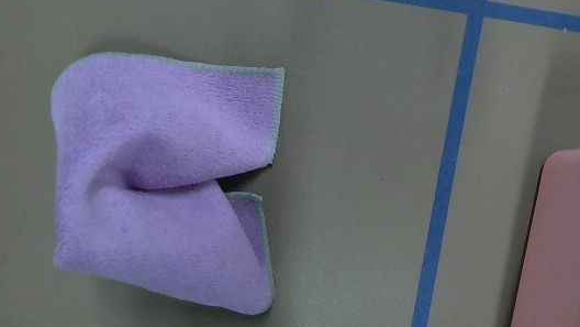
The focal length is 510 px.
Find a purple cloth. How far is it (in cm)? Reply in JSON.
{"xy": [149, 128], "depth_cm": 25.9}
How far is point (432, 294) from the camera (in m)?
0.333
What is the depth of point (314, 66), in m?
0.329
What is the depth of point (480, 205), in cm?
33.0
